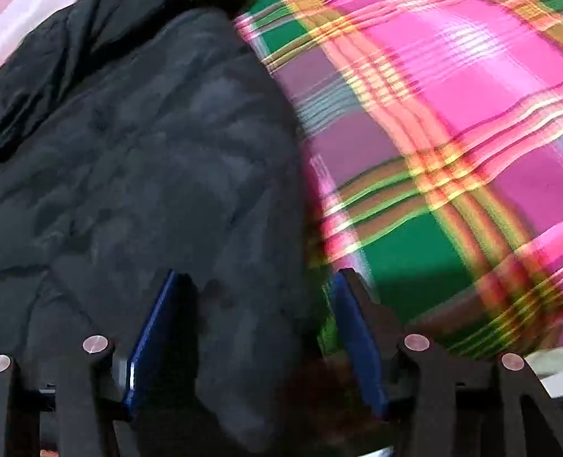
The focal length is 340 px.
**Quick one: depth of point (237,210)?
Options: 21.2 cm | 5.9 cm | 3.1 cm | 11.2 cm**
11.2 cm

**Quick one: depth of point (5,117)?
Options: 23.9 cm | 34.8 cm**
23.9 cm

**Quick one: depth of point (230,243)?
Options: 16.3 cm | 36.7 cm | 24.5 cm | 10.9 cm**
10.9 cm

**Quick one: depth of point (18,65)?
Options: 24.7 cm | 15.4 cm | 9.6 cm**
24.7 cm

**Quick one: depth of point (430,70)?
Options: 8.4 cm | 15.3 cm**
15.3 cm

